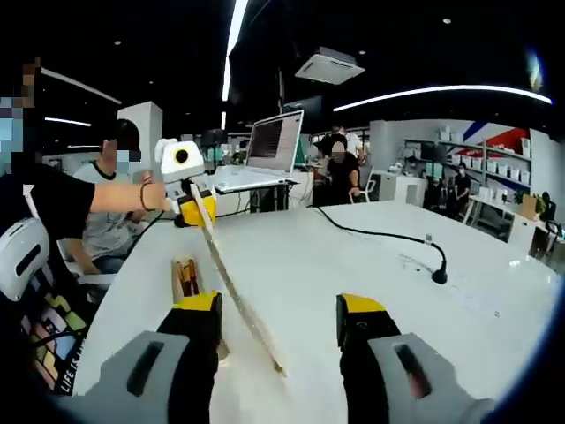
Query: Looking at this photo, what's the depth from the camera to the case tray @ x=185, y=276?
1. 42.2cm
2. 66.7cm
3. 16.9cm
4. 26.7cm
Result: 4.
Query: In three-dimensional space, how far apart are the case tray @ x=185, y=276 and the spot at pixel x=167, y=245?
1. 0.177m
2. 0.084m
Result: 1.
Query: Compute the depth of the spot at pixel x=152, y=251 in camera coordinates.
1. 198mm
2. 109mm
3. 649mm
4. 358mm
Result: 4.
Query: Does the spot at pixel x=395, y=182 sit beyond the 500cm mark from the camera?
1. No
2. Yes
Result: 1.
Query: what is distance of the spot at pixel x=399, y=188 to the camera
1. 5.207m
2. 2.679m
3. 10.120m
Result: 2.
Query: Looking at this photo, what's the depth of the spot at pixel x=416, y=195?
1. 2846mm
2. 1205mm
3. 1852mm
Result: 1.
